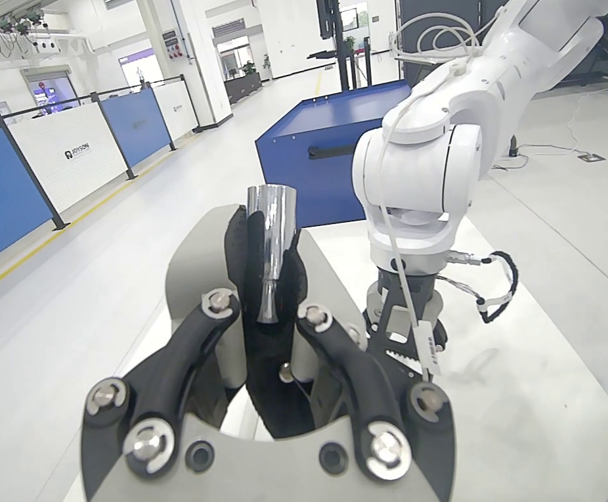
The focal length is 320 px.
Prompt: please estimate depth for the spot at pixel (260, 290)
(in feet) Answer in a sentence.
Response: The estimated depth of the spot at pixel (260, 290) from the camera is 0.4 feet.

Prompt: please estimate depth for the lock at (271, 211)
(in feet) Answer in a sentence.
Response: The estimated depth of the lock at (271, 211) from the camera is 0.4 feet.

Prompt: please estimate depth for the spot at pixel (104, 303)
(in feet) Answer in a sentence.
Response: The estimated depth of the spot at pixel (104, 303) from the camera is 5.7 feet.

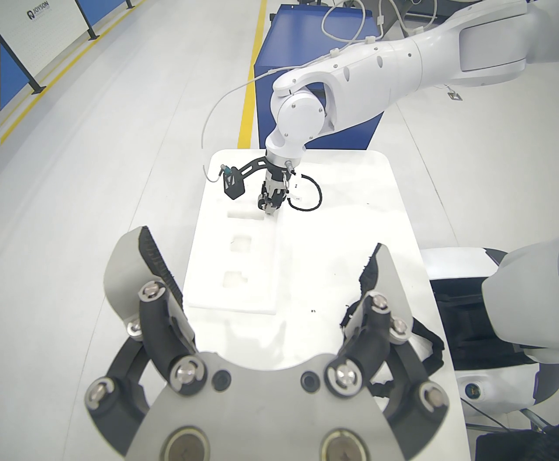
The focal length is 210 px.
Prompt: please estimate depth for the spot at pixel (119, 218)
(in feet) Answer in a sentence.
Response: The estimated depth of the spot at pixel (119, 218) from the camera is 4.4 feet.

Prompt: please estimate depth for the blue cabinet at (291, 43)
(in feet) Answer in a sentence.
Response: The estimated depth of the blue cabinet at (291, 43) from the camera is 2.2 feet.

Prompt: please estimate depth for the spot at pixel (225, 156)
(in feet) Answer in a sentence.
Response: The estimated depth of the spot at pixel (225, 156) from the camera is 2.3 feet.

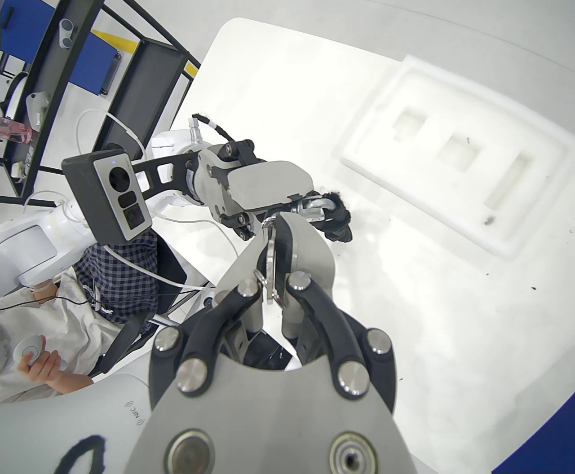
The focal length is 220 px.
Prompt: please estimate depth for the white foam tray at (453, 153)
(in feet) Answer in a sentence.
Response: The estimated depth of the white foam tray at (453, 153) from the camera is 1.1 feet.

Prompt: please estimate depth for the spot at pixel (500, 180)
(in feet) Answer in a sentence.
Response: The estimated depth of the spot at pixel (500, 180) from the camera is 1.0 feet.

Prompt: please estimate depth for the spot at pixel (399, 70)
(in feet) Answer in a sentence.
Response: The estimated depth of the spot at pixel (399, 70) from the camera is 1.2 feet.

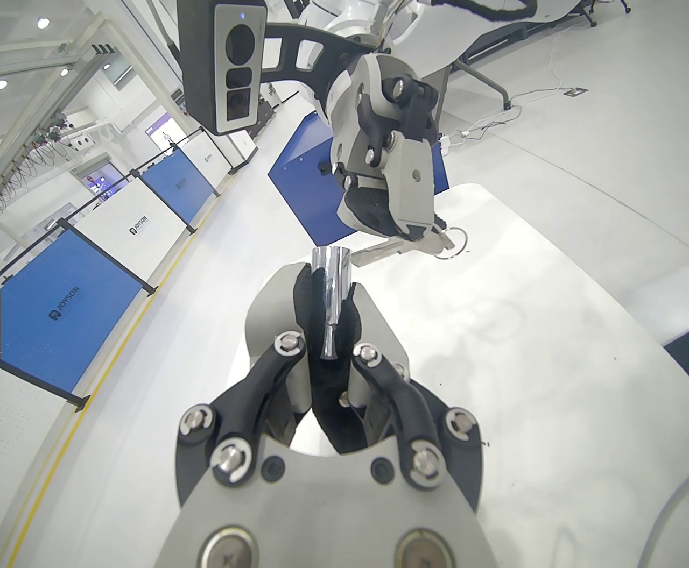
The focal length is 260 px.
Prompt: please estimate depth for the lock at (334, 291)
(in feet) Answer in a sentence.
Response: The estimated depth of the lock at (334, 291) from the camera is 0.4 feet.

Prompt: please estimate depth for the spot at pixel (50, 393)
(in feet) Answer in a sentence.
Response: The estimated depth of the spot at pixel (50, 393) from the camera is 7.0 feet.

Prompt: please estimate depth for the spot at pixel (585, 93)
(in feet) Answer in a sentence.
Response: The estimated depth of the spot at pixel (585, 93) from the camera is 5.3 feet.

